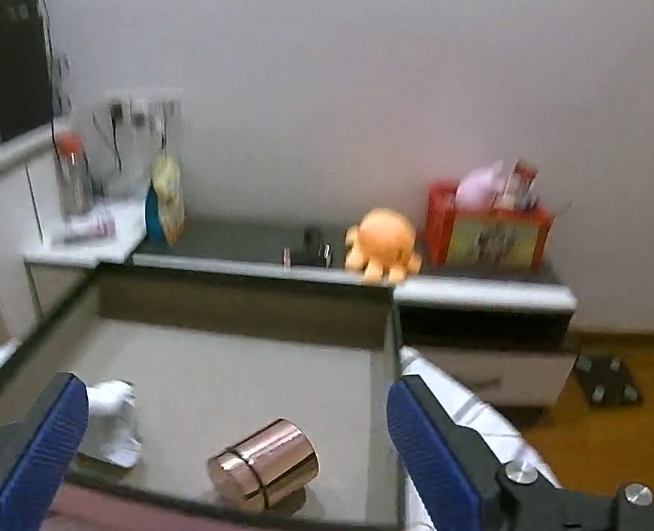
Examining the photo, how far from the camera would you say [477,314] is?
1120 mm

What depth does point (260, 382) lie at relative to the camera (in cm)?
35.7

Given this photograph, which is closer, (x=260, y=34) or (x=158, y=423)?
(x=158, y=423)

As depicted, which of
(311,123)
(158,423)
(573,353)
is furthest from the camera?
(311,123)

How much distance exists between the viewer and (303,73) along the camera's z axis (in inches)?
46.94

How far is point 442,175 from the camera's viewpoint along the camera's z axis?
1.318 metres

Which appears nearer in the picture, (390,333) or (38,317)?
(390,333)

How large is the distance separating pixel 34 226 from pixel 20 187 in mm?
129

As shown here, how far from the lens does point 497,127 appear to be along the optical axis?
4.090ft

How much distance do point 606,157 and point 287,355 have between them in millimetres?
1357

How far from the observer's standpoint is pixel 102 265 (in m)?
0.400

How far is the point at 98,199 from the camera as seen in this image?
1348 mm

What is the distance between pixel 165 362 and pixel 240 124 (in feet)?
3.363

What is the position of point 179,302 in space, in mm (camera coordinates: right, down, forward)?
(-135, 35, 409)

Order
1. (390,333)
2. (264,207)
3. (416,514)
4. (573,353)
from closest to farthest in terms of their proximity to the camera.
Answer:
(416,514) < (390,333) < (573,353) < (264,207)

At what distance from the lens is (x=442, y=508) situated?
83 mm

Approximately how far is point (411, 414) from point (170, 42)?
131.4 centimetres

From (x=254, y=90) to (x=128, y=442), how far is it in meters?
1.130

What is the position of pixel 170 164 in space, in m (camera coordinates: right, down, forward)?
(-0.438, -0.288, 1.238)

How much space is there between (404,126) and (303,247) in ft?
1.459

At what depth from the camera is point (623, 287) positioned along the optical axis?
4.844ft

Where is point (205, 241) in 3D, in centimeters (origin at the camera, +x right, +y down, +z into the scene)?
(-33.6, -6.8, 125.4)

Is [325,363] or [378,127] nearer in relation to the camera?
[325,363]
